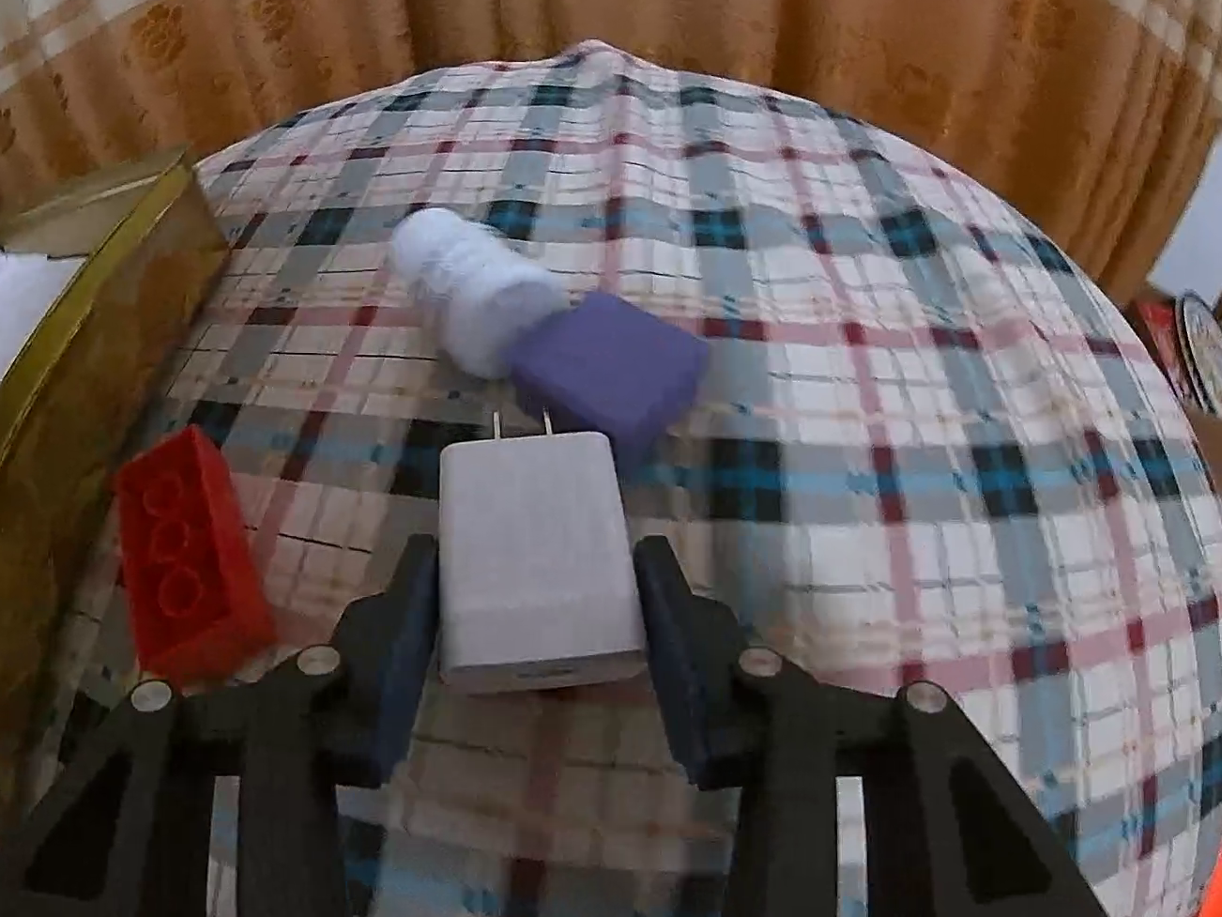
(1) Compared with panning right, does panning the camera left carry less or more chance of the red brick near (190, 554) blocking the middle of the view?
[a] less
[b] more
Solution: [b] more
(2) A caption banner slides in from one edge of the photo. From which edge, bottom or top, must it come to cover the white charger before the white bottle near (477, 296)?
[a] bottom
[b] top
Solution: [a] bottom
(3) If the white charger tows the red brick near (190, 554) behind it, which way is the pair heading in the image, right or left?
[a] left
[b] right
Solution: [b] right
